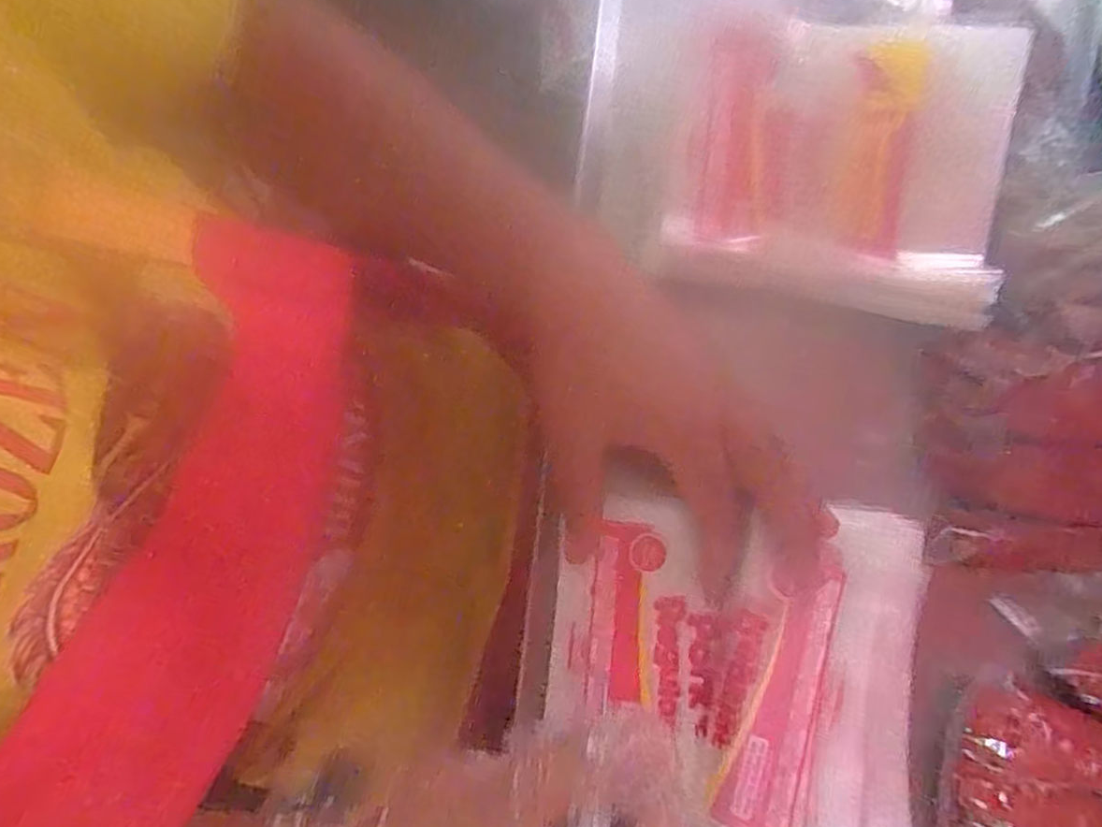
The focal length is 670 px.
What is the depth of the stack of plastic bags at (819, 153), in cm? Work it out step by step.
Edge pixels: (671, 137), (1002, 179)
Actual span ~ 18.2 cm
Apparent span = sqrt((1002 - 671)**2 + (179 - 137)**2) = 334 px
Distance = focal length * actual span / apparent span = 670 * 18.2 / 334 = 36.5 cm
